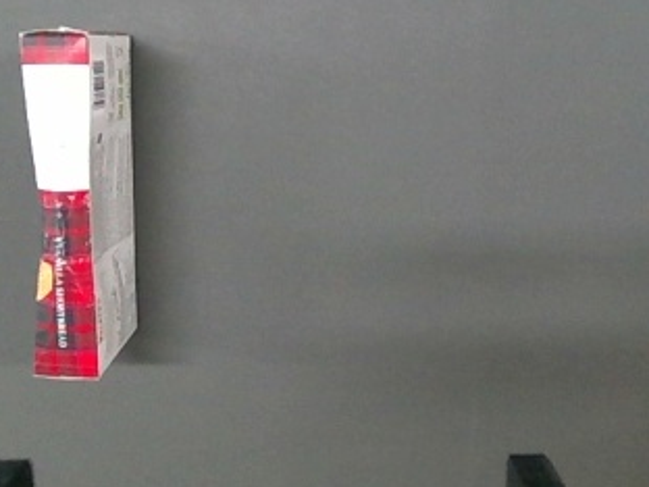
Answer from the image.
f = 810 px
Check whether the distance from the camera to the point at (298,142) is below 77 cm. yes
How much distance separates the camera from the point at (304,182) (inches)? 21.2 in
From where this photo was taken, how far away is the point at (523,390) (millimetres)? 577 mm
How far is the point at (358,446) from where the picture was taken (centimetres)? 58.9 cm
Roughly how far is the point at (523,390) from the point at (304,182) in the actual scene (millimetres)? 215 mm
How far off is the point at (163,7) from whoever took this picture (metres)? 0.509 m
